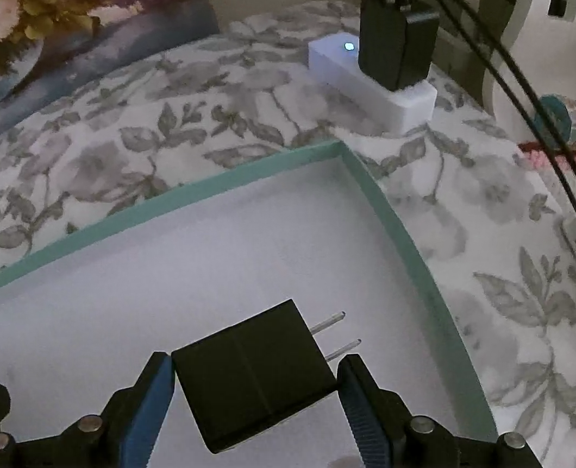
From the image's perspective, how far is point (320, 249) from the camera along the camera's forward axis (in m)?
0.19

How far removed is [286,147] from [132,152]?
4.92 inches

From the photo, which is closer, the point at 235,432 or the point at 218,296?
the point at 235,432

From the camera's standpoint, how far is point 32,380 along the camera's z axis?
0.498ft

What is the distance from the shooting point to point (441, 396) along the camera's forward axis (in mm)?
141

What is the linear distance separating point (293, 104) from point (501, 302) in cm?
20.9

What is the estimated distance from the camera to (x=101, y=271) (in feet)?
0.62

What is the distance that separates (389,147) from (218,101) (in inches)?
5.80

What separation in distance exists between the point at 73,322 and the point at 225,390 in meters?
0.14

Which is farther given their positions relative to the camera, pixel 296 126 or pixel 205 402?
pixel 296 126

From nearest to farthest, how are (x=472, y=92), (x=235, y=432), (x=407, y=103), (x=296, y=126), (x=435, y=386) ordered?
(x=235, y=432) < (x=435, y=386) < (x=407, y=103) < (x=296, y=126) < (x=472, y=92)

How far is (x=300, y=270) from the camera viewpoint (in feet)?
0.60

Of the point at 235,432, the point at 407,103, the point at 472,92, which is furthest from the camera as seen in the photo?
the point at 472,92

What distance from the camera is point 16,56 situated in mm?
258

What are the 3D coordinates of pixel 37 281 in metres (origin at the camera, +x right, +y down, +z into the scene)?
(-0.172, 0.029, 0.182)

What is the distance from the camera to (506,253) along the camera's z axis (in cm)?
18.3

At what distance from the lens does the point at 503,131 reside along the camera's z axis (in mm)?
243

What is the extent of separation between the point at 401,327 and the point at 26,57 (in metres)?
0.46

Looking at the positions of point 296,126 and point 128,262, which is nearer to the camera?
point 128,262

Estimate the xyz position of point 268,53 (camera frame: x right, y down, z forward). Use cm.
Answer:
(-1.6, -18.8, 31.0)

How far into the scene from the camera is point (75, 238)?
0.17 metres

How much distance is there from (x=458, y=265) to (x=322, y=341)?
0.10 m

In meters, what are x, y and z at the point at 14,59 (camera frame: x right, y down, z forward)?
(-0.314, -0.226, 0.259)
